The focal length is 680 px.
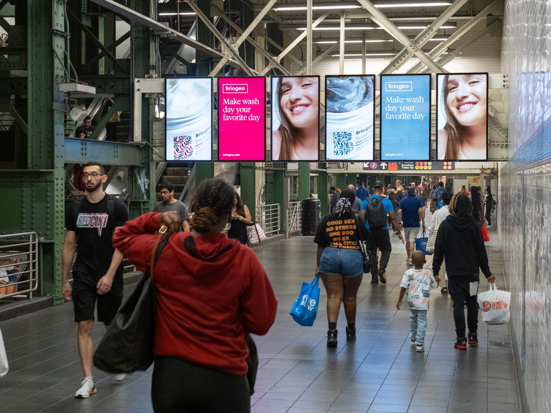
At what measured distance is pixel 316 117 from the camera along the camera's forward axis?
12.9m

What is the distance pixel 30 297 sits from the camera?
9943 millimetres

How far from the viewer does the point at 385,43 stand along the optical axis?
28.3 m

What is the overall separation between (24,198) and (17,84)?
10.7ft

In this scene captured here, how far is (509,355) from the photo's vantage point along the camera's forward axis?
7187mm

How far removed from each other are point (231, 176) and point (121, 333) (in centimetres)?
1744

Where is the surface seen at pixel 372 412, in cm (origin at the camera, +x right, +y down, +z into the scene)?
(75, 160, 524)

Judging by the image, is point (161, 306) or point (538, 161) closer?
point (161, 306)

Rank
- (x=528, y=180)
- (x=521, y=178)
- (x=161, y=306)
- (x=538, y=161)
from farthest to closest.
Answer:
(x=521, y=178) → (x=528, y=180) → (x=538, y=161) → (x=161, y=306)

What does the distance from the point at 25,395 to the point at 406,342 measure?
4.14m

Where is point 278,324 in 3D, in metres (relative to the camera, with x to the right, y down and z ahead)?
(0.05, 1.55, 8.87)

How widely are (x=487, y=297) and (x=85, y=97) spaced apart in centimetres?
729

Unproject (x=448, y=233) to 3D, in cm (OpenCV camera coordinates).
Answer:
(187, 29, 729)

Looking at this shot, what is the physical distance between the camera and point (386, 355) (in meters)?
7.10

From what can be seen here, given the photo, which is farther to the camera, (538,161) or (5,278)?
(5,278)

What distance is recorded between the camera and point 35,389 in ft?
19.4

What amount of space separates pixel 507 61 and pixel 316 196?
22.7 meters

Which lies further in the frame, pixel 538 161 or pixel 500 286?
pixel 500 286

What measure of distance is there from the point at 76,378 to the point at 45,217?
4.47m

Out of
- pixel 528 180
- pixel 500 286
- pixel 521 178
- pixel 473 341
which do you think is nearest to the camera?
pixel 528 180

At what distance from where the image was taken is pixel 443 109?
12.5 meters

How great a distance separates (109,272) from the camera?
5155mm

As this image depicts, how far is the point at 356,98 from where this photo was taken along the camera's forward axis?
509 inches
